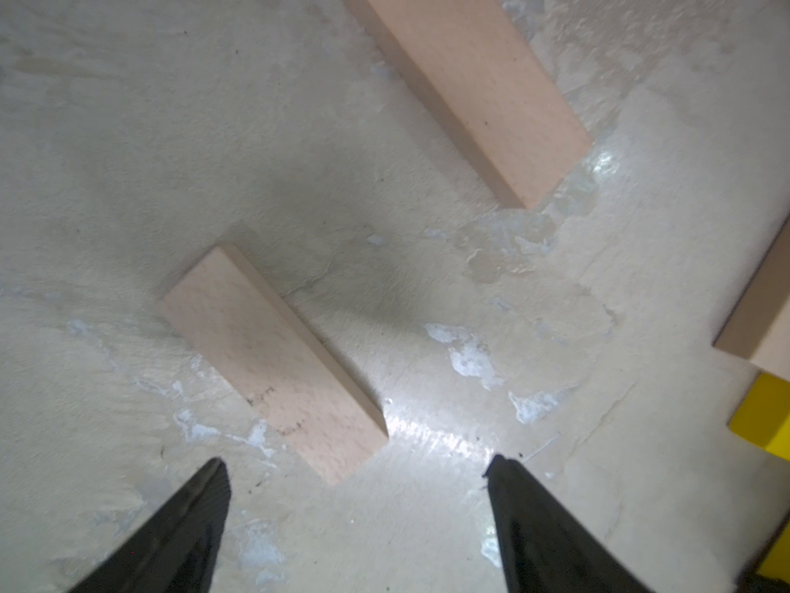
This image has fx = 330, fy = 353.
- How far do I shift left or right to line up with the pale wooden bar? No need to be exact.
- 4 centimeters to the left
- how much further forward from the fingertips to the pale wooden bar
No need to be exact.
- ~3 centimeters
